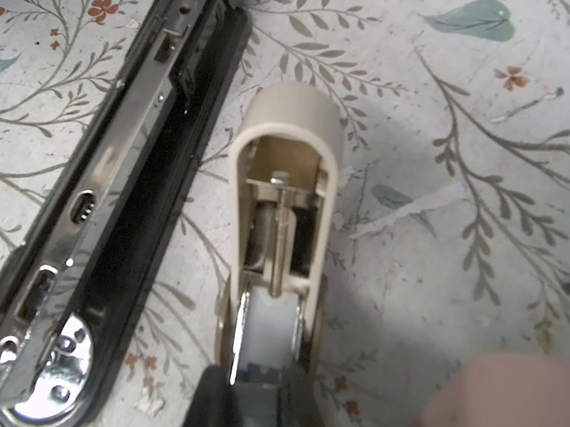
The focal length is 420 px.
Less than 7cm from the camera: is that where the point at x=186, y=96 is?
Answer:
no
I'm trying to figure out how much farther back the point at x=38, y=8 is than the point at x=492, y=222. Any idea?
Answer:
2.5cm
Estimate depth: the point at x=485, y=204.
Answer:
14.5cm
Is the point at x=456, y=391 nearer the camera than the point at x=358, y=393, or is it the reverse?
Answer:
the point at x=456, y=391
